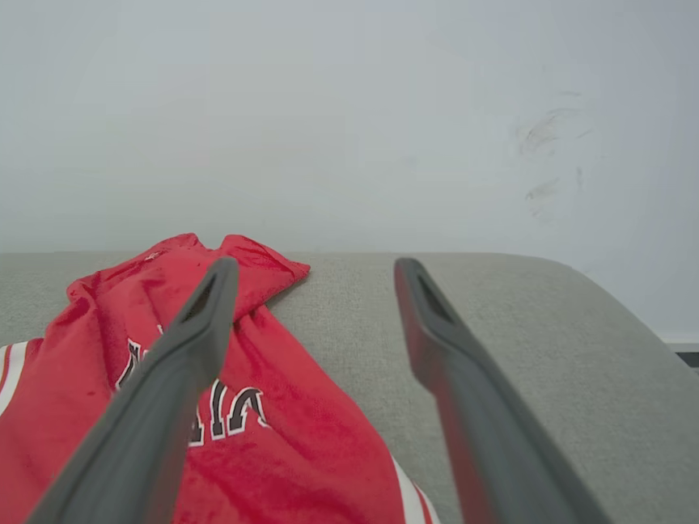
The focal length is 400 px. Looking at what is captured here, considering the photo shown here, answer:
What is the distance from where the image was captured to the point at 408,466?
24.2 cm

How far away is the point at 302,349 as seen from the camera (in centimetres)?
29.2

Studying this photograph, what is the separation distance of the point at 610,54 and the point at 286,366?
0.59m

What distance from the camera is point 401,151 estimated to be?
1.941 ft

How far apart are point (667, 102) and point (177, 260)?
69.2 centimetres

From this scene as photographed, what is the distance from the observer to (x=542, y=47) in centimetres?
53.3

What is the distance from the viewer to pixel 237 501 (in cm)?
20.1

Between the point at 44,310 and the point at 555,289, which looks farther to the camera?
the point at 555,289

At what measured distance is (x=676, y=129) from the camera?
1.945ft

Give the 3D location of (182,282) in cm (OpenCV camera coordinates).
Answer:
(-16.2, 2.0, 37.0)

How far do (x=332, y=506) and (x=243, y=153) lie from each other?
506mm

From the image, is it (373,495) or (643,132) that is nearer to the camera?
(373,495)

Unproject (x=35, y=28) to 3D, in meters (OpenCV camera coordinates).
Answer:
(-0.437, -0.326, 0.484)

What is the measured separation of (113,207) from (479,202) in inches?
23.34

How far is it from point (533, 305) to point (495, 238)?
28.6 cm

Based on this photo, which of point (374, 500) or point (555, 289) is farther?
point (555, 289)

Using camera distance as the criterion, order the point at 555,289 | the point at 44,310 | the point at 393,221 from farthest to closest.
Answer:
the point at 393,221, the point at 555,289, the point at 44,310

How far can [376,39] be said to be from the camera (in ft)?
1.70

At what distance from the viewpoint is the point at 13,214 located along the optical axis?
61.5 cm

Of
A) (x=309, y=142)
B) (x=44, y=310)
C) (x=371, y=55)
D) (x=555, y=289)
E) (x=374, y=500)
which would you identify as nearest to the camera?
(x=374, y=500)

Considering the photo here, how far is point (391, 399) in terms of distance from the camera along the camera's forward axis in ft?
0.92

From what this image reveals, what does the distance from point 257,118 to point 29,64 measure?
1.116 feet

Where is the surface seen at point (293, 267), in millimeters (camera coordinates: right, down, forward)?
(-58, 5, 399)
